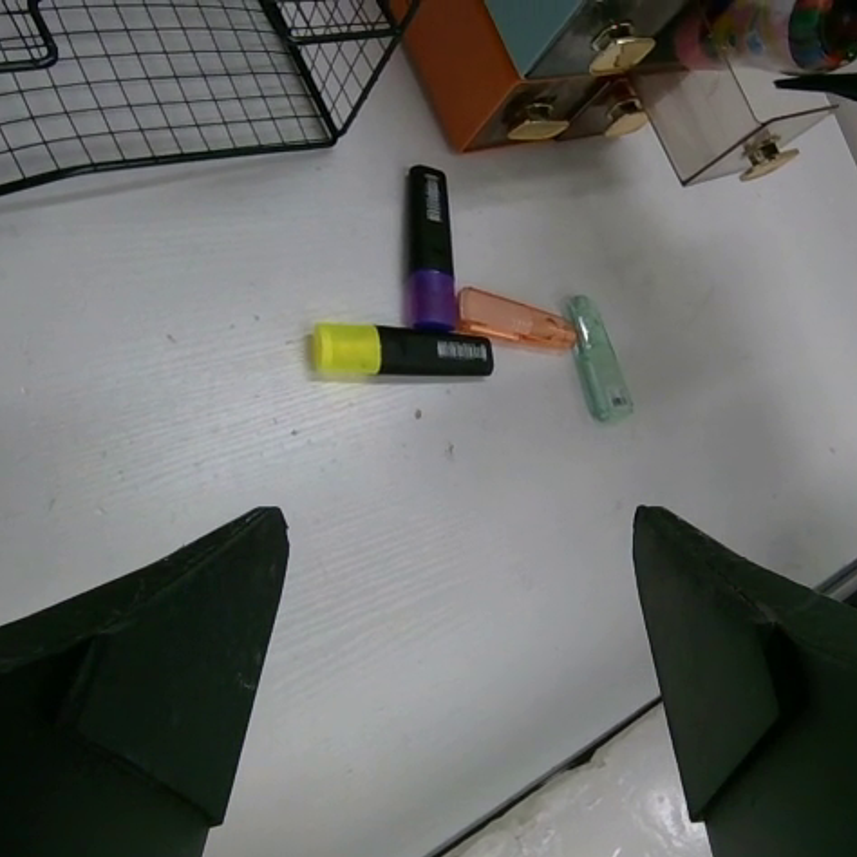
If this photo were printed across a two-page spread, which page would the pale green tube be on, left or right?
Right.
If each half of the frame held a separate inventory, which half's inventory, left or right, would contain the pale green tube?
Right.
